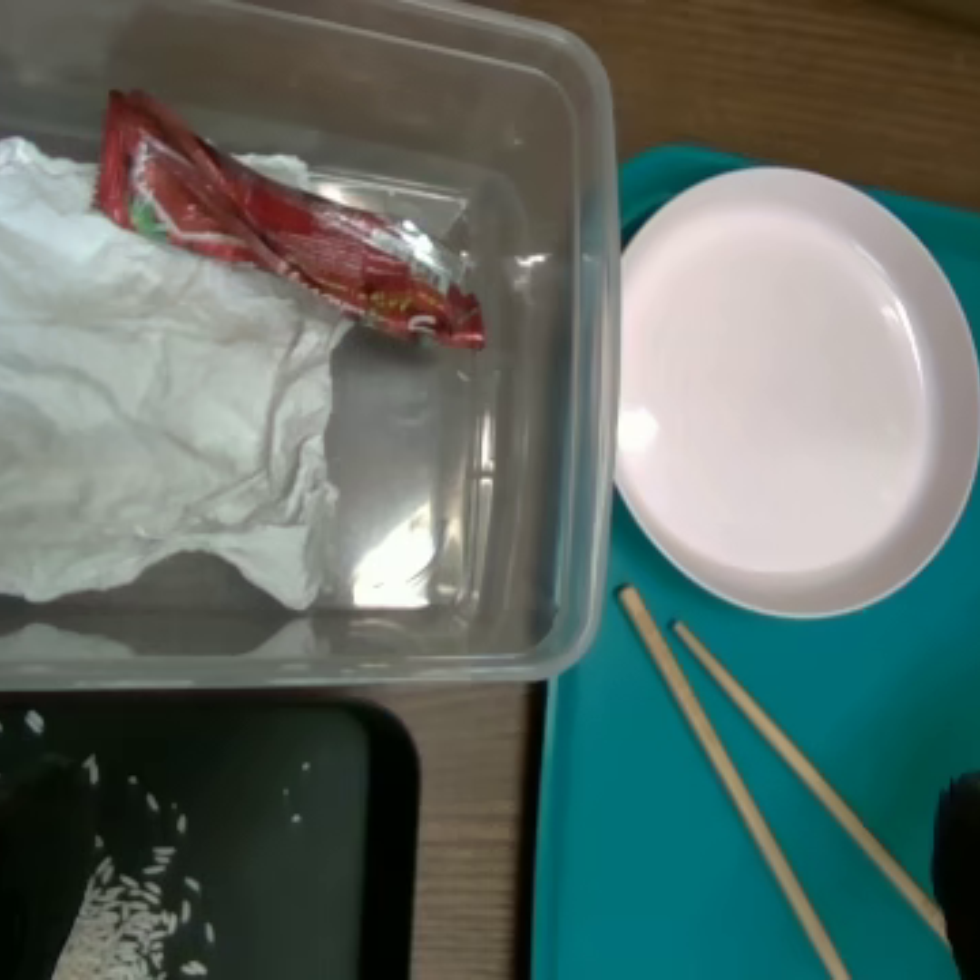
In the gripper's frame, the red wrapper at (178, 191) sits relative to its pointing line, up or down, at 35 mm up.
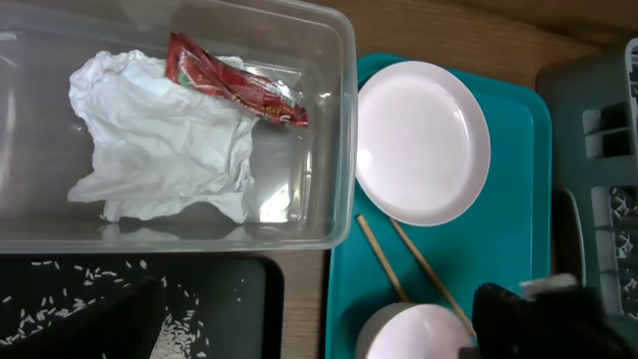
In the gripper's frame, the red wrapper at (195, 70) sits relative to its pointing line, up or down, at 35 mm up.
